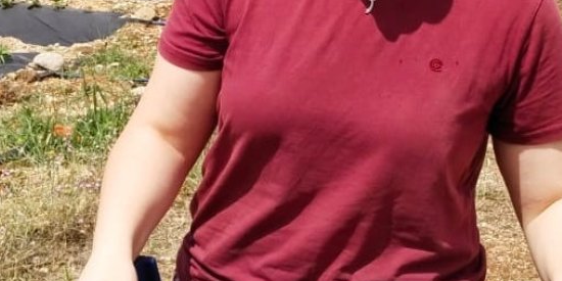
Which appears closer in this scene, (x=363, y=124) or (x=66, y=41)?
(x=363, y=124)

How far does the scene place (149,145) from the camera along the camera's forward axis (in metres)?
1.79

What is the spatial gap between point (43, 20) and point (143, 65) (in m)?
1.83

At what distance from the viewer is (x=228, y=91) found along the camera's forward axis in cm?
173

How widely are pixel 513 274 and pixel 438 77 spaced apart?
109 inches

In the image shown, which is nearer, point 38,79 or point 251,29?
point 251,29

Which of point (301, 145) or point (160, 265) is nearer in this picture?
point (301, 145)

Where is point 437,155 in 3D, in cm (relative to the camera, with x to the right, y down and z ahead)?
(24, 2, 167)

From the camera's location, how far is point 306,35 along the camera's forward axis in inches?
66.4

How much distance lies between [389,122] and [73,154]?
3779 mm

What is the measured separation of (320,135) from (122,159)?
33 cm

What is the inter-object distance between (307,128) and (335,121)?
5cm

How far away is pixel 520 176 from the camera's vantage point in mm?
1740

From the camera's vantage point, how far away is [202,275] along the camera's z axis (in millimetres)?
1884

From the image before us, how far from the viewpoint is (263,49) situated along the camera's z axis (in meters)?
1.70

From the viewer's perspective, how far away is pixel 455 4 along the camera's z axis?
5.49ft

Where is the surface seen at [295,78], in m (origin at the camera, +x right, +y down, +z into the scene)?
(0.02, -0.10, 1.68)

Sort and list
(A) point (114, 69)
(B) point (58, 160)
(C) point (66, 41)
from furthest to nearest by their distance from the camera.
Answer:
(C) point (66, 41)
(A) point (114, 69)
(B) point (58, 160)

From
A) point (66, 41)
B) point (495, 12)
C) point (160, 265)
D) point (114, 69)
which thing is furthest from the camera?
point (66, 41)

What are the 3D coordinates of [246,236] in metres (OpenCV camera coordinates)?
(-0.06, 0.16, 1.81)

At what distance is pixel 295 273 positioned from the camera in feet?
5.82

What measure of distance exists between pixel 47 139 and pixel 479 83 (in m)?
4.08

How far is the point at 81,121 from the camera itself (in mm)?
5566
